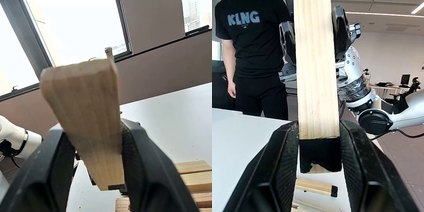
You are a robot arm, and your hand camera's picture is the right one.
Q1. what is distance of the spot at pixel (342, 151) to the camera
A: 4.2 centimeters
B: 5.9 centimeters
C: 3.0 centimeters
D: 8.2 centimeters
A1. D

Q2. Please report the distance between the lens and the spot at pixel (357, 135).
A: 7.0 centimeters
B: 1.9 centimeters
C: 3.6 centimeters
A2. A

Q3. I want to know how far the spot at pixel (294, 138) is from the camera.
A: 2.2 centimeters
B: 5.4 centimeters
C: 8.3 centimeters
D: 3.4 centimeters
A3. C

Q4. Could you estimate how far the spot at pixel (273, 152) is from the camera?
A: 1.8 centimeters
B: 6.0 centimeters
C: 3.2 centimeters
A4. B

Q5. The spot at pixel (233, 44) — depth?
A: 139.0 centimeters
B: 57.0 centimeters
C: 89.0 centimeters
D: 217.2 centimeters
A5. C

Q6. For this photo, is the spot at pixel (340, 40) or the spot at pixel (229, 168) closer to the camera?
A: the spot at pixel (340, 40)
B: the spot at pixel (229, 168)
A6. A

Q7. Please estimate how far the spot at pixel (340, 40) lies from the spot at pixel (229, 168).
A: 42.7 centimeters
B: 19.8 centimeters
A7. A

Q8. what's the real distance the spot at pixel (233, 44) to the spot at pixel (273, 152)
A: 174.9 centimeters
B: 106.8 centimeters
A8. B

